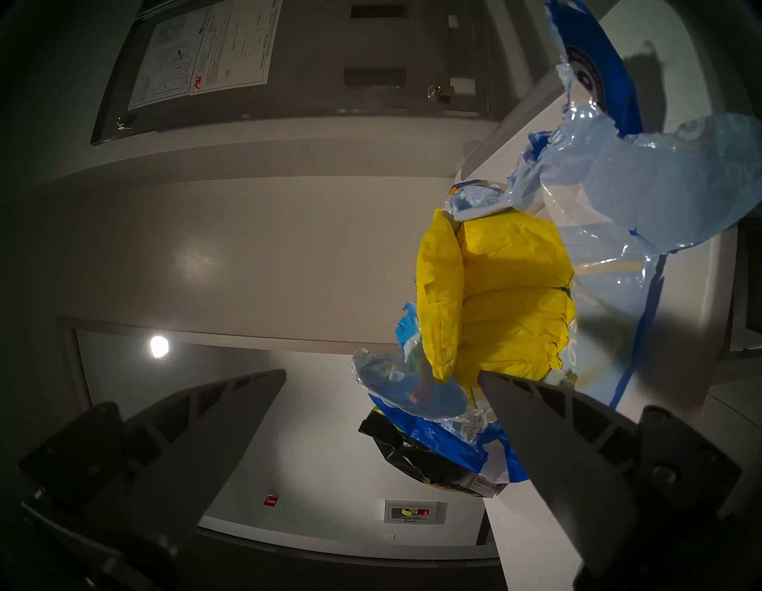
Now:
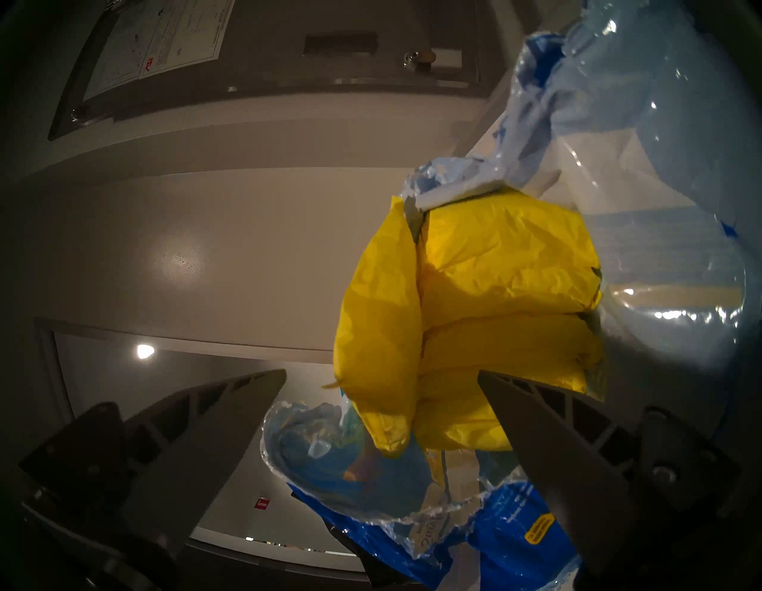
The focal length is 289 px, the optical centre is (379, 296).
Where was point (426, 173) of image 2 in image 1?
[460, 196]
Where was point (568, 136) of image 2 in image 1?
[548, 186]
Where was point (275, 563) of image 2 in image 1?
[291, 550]
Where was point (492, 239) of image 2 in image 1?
[506, 241]
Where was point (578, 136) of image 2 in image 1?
[553, 187]
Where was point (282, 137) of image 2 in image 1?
[314, 151]
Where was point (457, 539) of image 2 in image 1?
[491, 434]
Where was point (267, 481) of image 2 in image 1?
[276, 477]
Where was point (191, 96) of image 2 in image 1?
[242, 116]
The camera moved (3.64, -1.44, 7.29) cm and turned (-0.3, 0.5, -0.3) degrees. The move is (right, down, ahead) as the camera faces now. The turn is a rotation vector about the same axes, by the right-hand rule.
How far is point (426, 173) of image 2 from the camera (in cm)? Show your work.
In image 1: (460, 196)
Lens distortion: small
With the camera's turn undone = (460, 196) rotated by (0.3, -0.5, 0.3) degrees = (458, 195)
Disparity in x = 458 − 426 = 32 px
Pixels from centre = 458 − 379 = 79 px
Depth = (focal length × move right − pixels from centre × move ahead) / disparity = (289 × 3.64 − 79 × 7.29) / 32 = (1051.96 − 575.91) / 32 = 476.05 / 32 = 14.9 cm
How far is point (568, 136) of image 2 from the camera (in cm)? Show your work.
In image 1: (548, 186)
Lens distortion: too large to triangulate
Depth ≈ 7.1 cm
